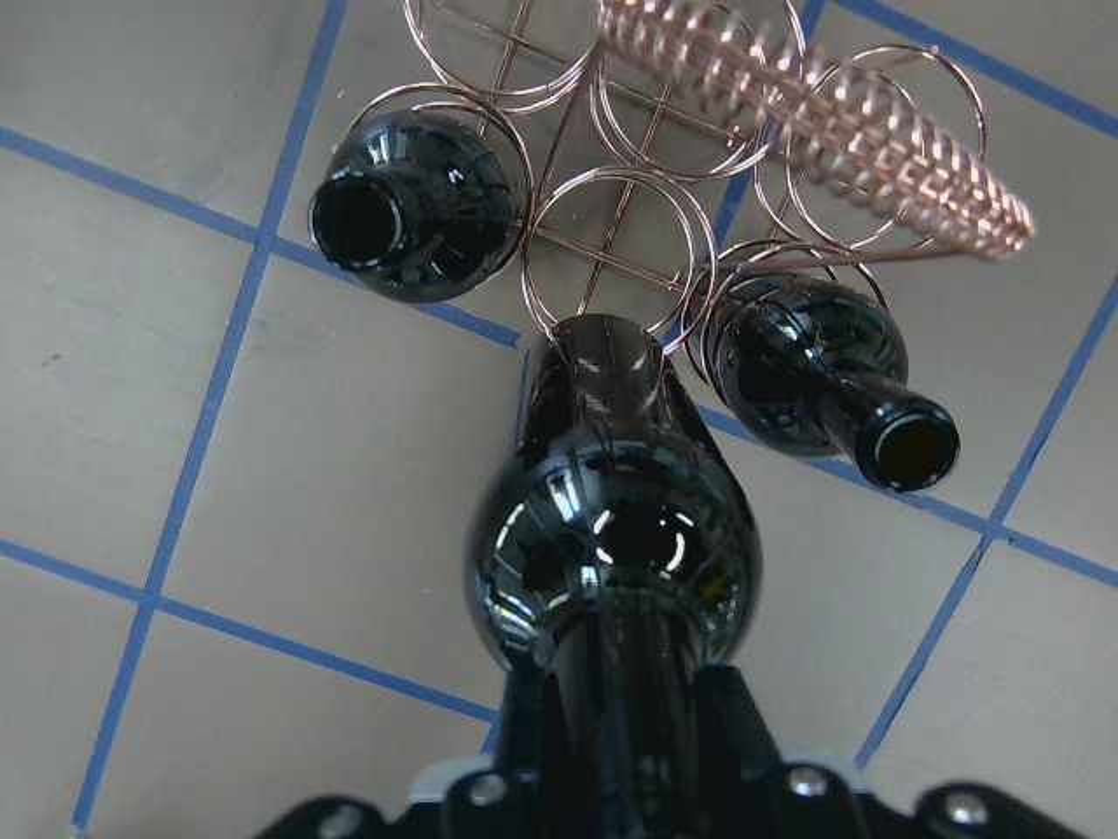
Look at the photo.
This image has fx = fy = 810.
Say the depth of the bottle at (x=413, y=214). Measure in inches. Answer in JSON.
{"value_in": 8.6}
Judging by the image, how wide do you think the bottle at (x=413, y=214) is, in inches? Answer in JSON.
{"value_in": 2.8}
